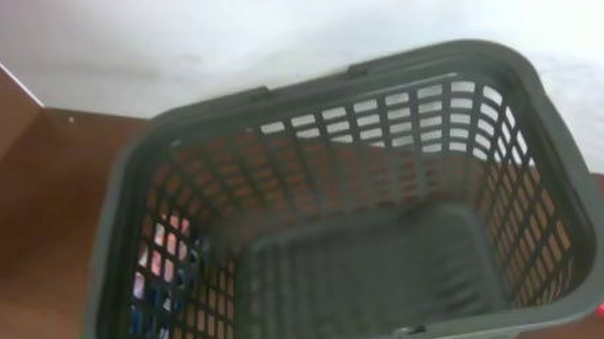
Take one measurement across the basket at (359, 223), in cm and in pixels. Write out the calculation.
Actual size ~ 42.9 cm
Edges: (90, 291), (586, 170)
Apparent size = sqrt((586 - 90)**2 + (291 - 170)**2) = 511 px
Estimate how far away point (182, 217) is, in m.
0.533
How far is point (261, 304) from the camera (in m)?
0.620
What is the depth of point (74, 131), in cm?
95.9
